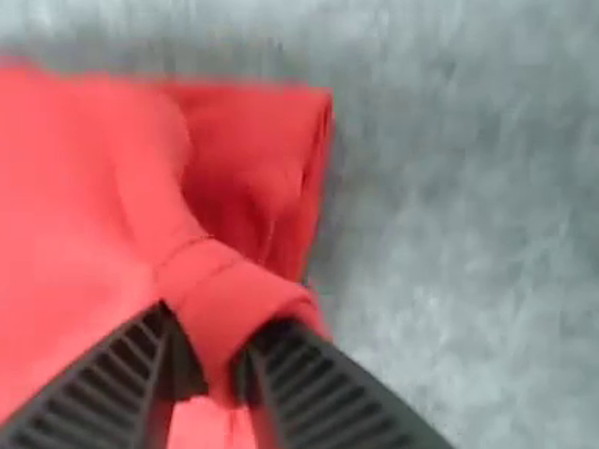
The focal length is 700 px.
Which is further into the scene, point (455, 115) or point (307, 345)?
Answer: point (455, 115)
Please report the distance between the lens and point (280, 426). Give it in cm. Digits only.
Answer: 10
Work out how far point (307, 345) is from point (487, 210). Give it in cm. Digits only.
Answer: 11
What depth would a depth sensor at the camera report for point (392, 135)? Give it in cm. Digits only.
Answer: 21
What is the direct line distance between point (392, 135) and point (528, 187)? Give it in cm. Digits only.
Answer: 4
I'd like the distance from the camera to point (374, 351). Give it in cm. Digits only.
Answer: 21
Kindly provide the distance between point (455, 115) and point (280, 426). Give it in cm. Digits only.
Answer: 14
